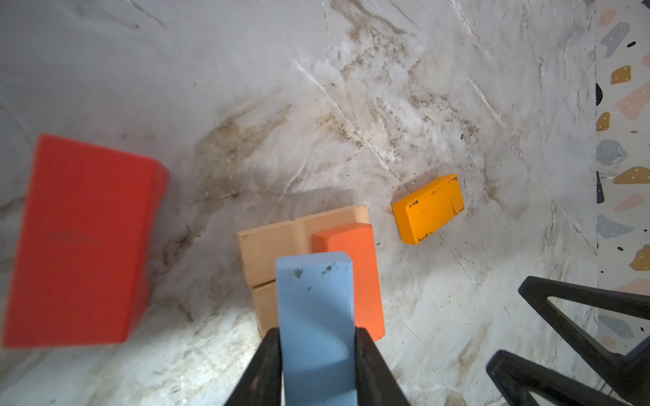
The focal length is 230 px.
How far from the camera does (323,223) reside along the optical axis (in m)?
0.127

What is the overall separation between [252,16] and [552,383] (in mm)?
209

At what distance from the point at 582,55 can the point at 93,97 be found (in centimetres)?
49.9

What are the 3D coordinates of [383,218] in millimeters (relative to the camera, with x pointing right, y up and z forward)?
(43, -4, 163)

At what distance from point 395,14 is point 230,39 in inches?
4.67

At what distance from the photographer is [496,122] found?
0.721 feet

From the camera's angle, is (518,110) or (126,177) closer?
(126,177)

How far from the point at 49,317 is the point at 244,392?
0.064 meters

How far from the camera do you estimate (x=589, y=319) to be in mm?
348

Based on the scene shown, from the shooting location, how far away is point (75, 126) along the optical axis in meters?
0.092

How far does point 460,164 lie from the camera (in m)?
0.199

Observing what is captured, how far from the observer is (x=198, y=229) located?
11.2 cm

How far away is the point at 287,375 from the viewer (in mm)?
85

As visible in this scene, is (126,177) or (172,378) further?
(172,378)

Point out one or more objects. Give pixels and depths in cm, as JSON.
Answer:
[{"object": "light blue block", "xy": [315, 309], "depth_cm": 8.5}]

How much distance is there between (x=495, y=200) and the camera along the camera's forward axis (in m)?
0.223

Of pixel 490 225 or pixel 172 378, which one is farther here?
pixel 490 225

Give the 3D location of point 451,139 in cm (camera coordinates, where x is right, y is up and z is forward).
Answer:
(10.9, 5.7, 19.2)
